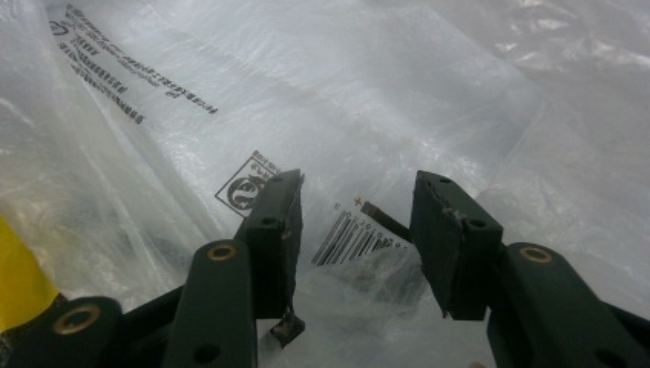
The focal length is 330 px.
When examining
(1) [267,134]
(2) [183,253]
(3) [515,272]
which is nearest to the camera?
(3) [515,272]

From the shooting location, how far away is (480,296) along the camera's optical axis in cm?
7.6

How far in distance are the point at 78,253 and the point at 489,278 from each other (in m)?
0.123

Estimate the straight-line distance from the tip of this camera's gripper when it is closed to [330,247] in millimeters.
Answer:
20

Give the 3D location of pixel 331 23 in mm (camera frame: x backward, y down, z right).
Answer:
(-181, -87, 4)

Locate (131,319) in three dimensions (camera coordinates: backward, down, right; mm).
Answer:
(-60, 25, -35)

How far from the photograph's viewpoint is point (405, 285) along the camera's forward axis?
115mm

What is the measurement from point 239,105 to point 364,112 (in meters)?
0.057

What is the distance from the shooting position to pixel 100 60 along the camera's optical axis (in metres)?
0.158

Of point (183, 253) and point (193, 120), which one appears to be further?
point (193, 120)

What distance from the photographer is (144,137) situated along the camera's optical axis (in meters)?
0.143

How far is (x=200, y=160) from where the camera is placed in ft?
0.459

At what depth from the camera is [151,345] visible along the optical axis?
0.194ft

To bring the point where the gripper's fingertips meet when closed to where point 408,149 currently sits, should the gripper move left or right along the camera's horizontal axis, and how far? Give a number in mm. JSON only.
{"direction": "right", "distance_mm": 29}

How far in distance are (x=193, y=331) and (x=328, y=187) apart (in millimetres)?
91

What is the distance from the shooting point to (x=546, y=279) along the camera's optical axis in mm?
62

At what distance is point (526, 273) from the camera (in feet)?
0.209

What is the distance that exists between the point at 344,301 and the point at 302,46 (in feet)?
0.419

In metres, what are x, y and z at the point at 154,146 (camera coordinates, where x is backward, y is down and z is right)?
(-0.141, -0.016, -0.073)

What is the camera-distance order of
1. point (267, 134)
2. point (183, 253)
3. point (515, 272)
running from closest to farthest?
point (515, 272) → point (183, 253) → point (267, 134)

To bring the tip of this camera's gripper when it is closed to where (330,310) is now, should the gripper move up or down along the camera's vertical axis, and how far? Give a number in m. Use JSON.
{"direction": "down", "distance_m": 0.040}

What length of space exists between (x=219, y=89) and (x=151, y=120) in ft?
0.109

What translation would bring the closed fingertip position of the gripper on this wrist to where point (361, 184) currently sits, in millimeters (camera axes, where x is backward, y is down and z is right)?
(-27, -6, 6)

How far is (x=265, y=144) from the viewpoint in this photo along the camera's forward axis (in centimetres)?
14.3

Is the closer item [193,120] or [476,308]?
[476,308]

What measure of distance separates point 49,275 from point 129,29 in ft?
0.420
